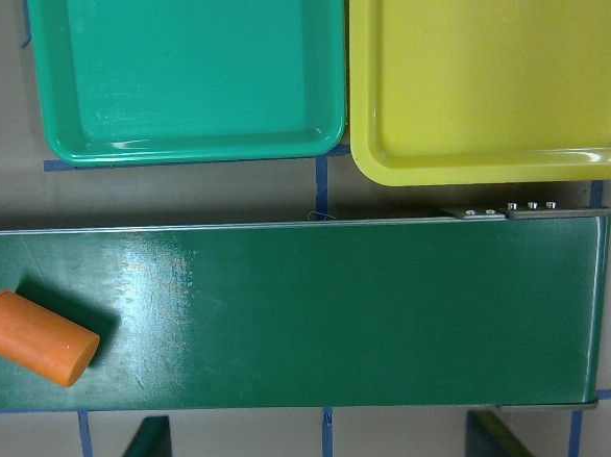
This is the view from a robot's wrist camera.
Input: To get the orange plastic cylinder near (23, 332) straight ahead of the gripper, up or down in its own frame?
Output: Down
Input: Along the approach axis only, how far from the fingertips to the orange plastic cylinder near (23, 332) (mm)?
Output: ~204 millimetres
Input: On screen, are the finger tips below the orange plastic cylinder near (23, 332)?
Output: Yes
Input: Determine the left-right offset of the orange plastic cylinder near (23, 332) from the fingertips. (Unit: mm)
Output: Left 207 millimetres
